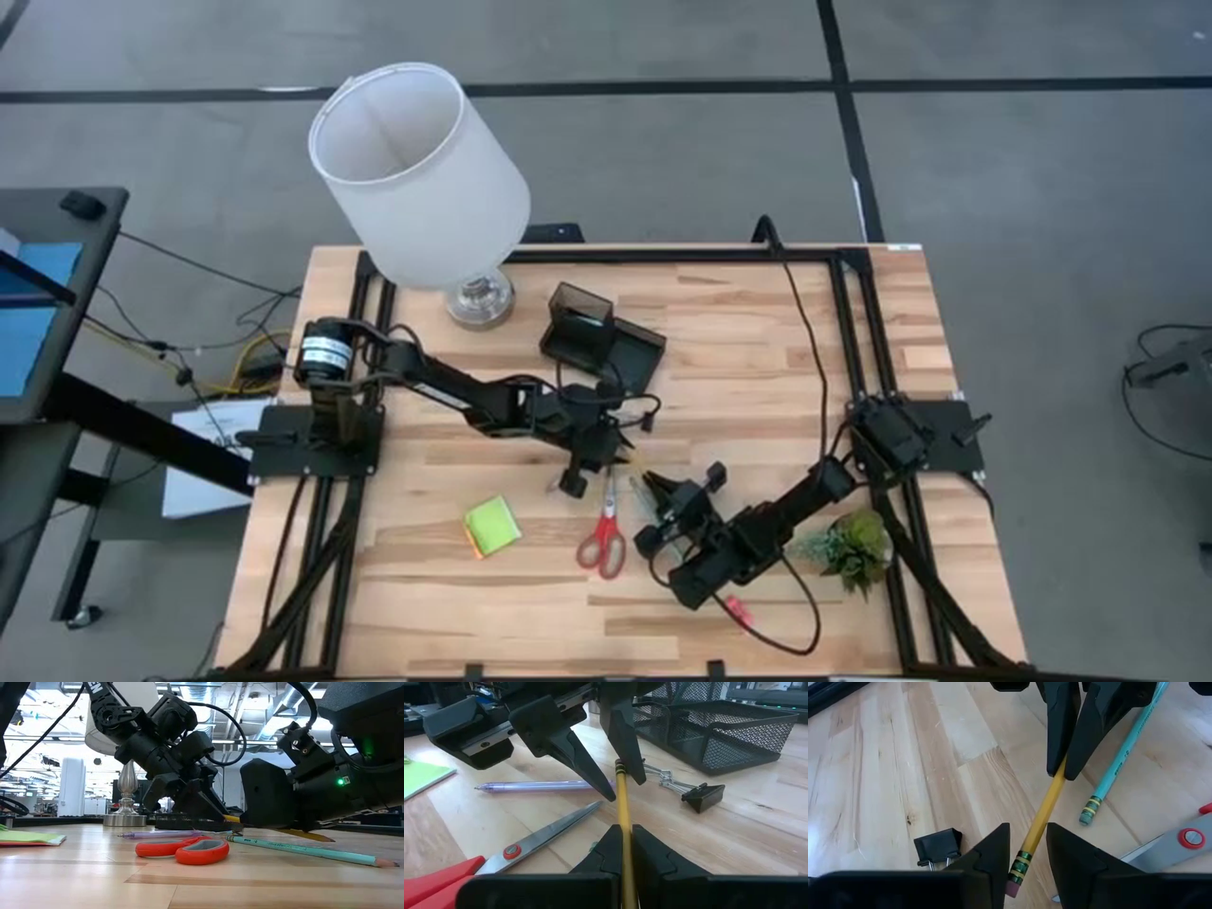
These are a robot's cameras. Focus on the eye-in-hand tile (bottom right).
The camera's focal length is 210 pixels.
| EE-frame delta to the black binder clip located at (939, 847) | left by 6cm, down by 3cm, forward by 3cm |
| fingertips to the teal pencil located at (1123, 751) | right by 7cm, up by 4cm, forward by 5cm |
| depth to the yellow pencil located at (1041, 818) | 11cm |
